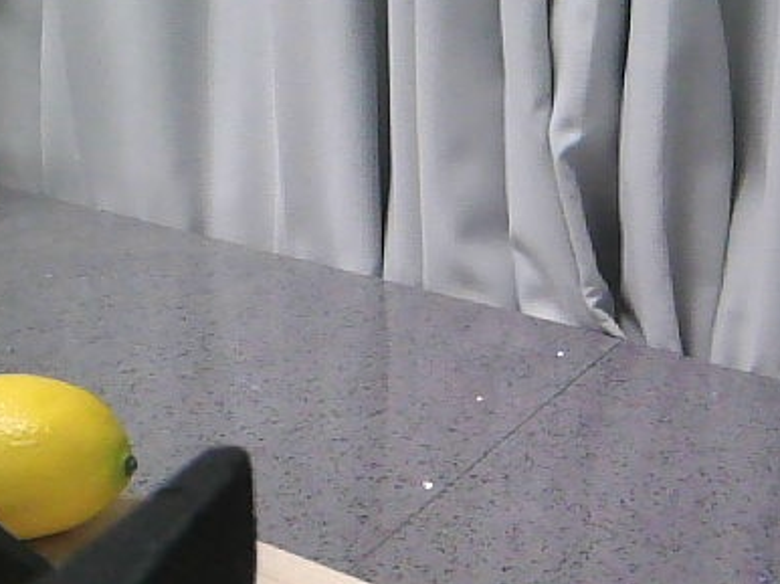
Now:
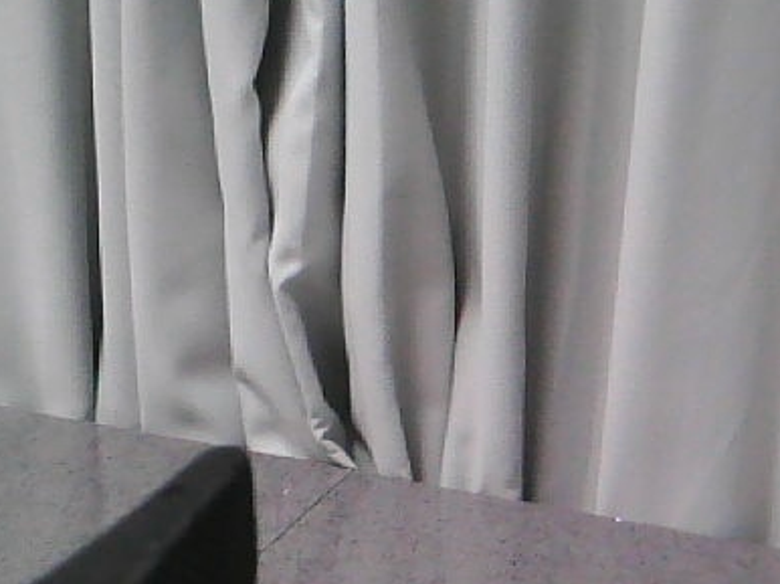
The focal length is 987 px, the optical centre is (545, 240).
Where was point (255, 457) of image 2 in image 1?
[527, 321]
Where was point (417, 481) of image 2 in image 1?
[687, 356]
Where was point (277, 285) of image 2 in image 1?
[557, 155]
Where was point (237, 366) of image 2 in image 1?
[513, 233]
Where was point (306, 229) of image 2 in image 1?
[586, 99]
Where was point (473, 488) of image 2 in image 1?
[745, 367]
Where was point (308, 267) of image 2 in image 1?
[587, 138]
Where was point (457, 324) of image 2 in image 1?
[734, 202]
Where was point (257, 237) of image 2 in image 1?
[538, 106]
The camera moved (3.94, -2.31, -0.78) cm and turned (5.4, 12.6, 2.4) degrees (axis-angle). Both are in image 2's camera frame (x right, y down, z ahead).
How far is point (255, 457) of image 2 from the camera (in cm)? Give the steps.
Same point in image 1: (527, 321)
Lens distortion: small
Without the rotation = (527, 321) rotated by (-5.4, -12.6, -2.4) degrees = (309, 425)
Parallax in x = 309 - 255 = 54 px
Pixels from centre = 309 - 545 = -236 px
Depth = (focal length * move right - pixels from centre * move ahead) / parallax = (987 * 3.94 - (-236) * (-0.78)) / 54 = (3888.78 - 184.08) / 54 = 3704.7 / 54 = 68.6 cm
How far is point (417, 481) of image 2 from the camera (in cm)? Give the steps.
Same point in image 1: (687, 356)
Lens distortion: small
Without the rotation = (687, 356) rotated by (-5.4, -12.6, -2.4) degrees = (476, 449)
Parallax in x = 476 - 417 = 59 px
Pixels from centre = 476 - 545 = -69 px
Depth = (focal length * move right - pixels from centre * move ahead) / parallax = (987 * 3.94 - (-69) * (-0.78)) / 59 = (3888.78 - 53.82) / 59 = 3834.96 / 59 = 65.0 cm
